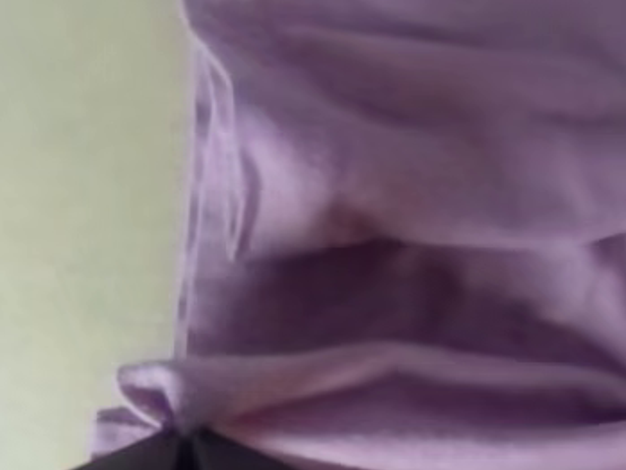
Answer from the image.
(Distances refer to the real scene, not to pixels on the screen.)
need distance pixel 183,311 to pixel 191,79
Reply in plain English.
Going straight from pixel 183,311 to pixel 191,79 covers 6.2 centimeters.

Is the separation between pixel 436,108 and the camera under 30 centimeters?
yep

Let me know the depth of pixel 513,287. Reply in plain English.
From the viewpoint of this photo, pixel 513,287 is 16.1 centimeters away.

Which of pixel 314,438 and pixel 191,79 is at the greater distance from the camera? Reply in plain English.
Between pixel 314,438 and pixel 191,79, the object deeper in the scene is pixel 191,79.

